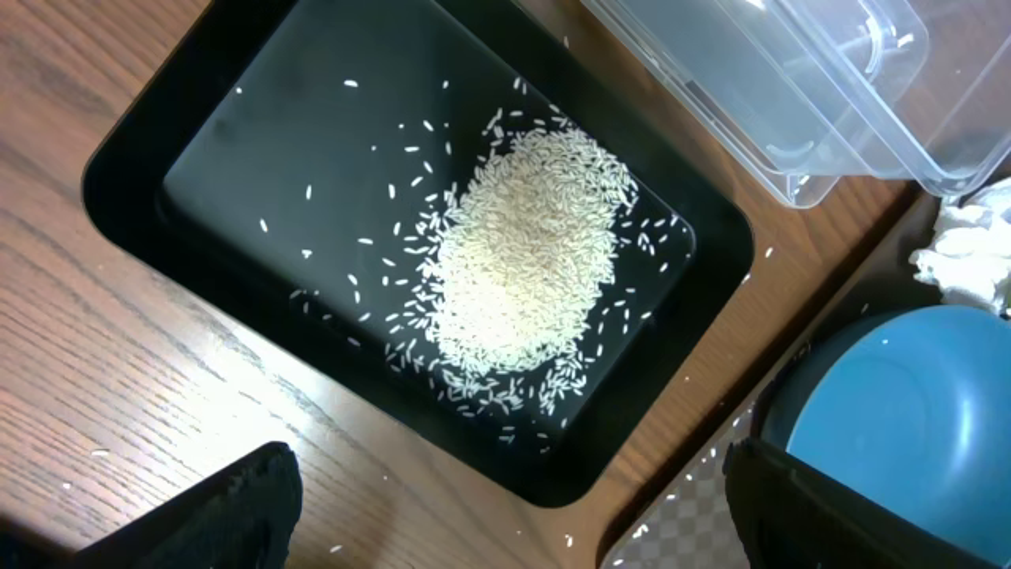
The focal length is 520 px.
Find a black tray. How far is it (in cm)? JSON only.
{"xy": [247, 127], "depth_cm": 24.6}
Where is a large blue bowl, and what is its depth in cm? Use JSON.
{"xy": [904, 421], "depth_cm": 34.9}
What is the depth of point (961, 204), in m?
0.32
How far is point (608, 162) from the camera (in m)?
0.29
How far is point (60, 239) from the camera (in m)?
0.24
